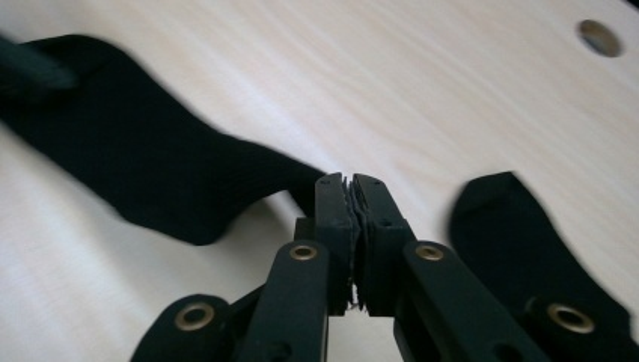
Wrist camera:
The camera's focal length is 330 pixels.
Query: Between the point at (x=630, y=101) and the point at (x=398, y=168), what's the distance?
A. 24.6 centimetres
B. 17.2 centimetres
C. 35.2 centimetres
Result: A
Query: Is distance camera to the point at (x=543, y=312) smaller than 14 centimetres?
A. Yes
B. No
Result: A
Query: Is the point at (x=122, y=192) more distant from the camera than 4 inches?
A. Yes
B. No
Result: A
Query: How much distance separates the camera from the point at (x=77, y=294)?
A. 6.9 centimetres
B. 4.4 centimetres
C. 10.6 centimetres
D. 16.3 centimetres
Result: D
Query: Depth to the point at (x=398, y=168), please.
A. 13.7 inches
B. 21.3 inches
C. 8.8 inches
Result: C
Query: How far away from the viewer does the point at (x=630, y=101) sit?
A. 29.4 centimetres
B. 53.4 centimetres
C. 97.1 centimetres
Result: A
